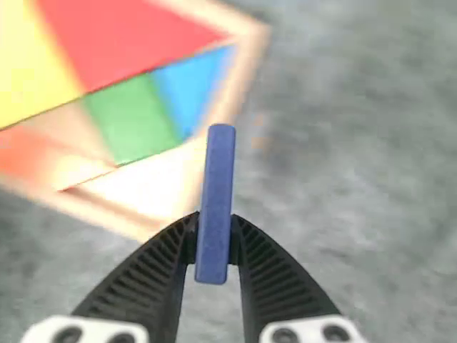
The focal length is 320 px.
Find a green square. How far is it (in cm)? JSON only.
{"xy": [127, 111], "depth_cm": 15.2}
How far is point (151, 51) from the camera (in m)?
0.138
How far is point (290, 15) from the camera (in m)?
0.136
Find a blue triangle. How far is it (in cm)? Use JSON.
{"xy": [186, 82], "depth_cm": 14.7}
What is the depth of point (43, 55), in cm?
14.1
